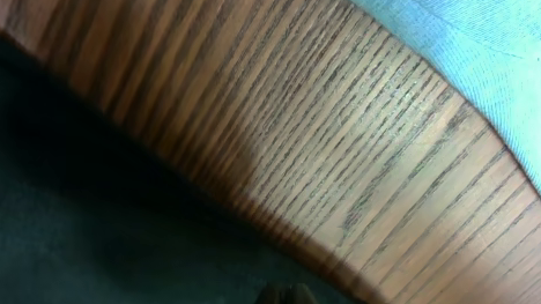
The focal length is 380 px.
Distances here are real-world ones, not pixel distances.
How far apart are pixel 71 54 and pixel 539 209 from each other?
0.158 meters

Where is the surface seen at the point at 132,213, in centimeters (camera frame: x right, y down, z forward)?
(-4.0, 1.8, 11.0)

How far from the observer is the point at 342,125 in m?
0.105

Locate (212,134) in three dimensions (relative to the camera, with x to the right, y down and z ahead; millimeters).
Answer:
(-15, -5, 101)

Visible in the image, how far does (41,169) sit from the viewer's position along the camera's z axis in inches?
3.91

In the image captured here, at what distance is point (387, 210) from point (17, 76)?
109mm

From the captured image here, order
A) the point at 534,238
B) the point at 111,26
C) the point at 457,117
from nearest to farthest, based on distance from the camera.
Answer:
1. the point at 111,26
2. the point at 457,117
3. the point at 534,238

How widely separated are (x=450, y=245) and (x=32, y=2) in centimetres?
14.5

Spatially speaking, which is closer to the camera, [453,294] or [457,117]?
[457,117]

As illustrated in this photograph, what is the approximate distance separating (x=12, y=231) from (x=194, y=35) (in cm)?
7.7

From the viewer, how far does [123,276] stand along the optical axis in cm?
12.1

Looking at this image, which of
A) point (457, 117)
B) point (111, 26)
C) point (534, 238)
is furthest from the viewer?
point (534, 238)

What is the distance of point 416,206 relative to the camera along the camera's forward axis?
0.406ft

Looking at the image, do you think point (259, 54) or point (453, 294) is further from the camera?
point (453, 294)

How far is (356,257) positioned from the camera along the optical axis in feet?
0.433

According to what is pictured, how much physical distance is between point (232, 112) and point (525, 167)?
0.312 feet

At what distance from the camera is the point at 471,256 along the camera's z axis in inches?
5.54

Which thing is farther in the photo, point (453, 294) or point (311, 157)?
point (453, 294)

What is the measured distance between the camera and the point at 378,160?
0.113 metres

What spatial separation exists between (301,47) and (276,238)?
6.2 centimetres

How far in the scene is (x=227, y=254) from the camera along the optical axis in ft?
0.402

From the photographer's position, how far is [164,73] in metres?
0.091

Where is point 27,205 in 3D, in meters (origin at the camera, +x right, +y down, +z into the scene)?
(-0.066, 0.015, 0.104)
